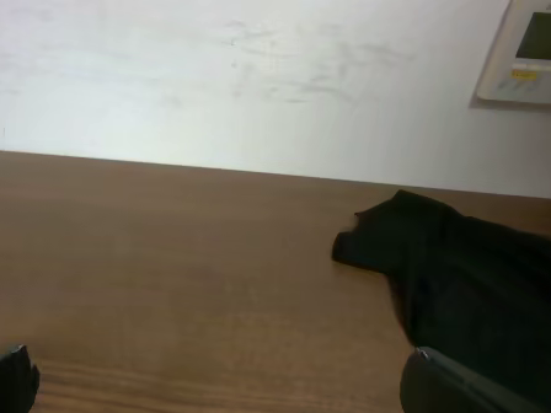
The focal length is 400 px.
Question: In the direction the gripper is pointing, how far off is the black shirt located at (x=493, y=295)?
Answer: About 24.4 centimetres, forward only.

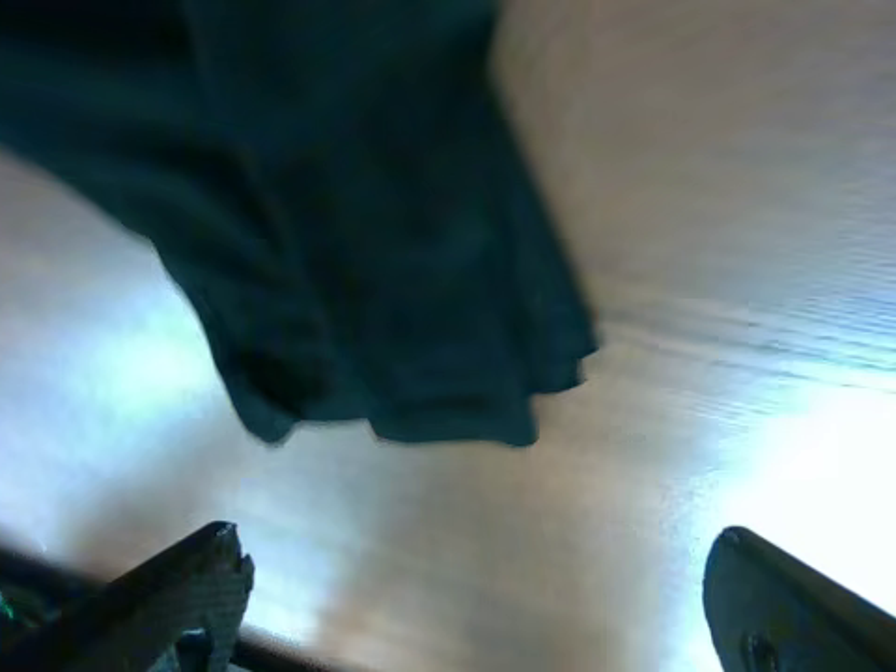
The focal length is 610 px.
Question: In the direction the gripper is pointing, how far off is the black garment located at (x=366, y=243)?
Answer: About 19.8 centimetres, forward only.

